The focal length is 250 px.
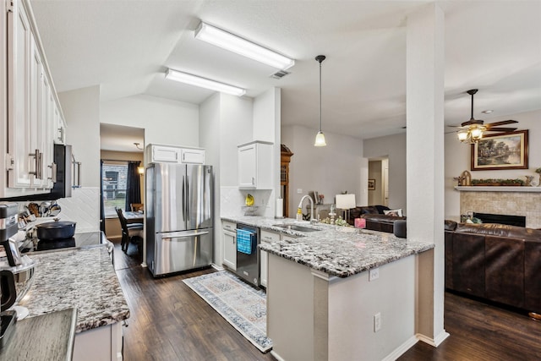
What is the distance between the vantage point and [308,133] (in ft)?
23.1

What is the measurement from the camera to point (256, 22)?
242 centimetres

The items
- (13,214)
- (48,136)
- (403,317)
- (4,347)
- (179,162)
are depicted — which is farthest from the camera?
(179,162)

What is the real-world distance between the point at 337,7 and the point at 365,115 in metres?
3.86

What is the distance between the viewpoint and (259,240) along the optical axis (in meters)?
3.39

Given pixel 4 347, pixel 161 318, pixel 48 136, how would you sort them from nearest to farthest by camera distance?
pixel 4 347, pixel 48 136, pixel 161 318

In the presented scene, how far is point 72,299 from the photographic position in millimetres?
1225

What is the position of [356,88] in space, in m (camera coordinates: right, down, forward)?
(1.39, -1.49, 4.11)

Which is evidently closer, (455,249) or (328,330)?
(328,330)

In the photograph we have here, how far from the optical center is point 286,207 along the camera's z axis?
20.1 feet

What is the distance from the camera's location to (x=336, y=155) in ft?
25.4

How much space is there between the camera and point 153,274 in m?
3.88

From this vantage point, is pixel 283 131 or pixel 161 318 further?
pixel 283 131

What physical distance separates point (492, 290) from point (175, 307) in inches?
140

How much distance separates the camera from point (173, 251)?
3.95m

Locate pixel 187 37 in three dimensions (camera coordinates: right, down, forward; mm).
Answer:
(-886, -1520, 2701)

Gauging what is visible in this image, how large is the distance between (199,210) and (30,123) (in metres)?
3.18

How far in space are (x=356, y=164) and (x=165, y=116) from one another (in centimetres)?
602

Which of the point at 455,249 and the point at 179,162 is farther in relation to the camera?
the point at 179,162

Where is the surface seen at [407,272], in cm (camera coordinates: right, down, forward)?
(115, 77, 213)

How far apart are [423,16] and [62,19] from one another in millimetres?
2912

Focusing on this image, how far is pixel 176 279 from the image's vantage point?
150 inches

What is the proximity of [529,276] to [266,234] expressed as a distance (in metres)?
2.79
